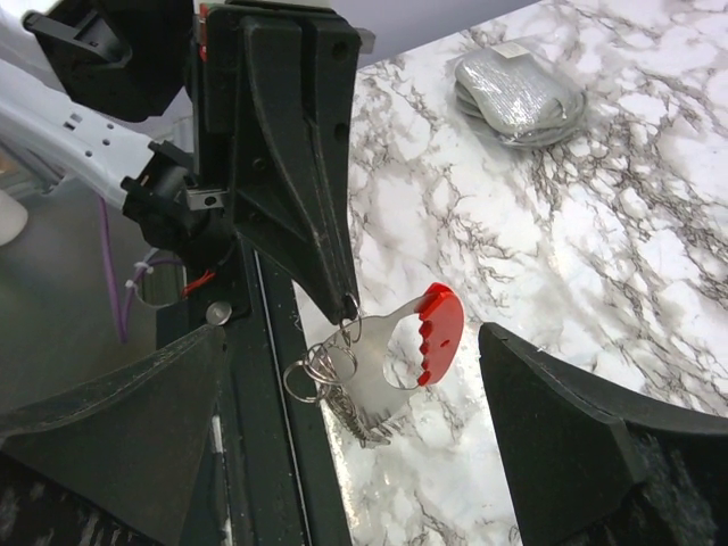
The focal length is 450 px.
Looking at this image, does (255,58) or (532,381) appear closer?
(532,381)

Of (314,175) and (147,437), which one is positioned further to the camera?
(314,175)

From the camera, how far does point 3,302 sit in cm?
57.9

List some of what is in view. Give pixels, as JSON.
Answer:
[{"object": "keyring", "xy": [322, 370]}]

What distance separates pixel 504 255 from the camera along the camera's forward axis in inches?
18.08

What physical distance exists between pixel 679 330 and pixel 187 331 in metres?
0.483

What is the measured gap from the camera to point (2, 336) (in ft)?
1.802

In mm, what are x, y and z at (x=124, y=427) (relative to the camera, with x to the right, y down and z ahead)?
(-48, 30, 88)

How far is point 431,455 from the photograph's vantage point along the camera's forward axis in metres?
0.377

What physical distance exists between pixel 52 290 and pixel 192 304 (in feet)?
0.713

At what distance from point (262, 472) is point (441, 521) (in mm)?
162

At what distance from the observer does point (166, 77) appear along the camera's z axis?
0.904 feet

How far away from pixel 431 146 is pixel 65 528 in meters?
0.544

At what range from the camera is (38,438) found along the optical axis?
6.6 centimetres

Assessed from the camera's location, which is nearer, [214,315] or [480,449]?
[480,449]

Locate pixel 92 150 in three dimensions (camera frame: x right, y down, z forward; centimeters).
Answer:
(-24.3, -11.0, 39.1)

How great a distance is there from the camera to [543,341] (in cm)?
40.5

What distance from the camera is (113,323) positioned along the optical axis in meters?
0.521
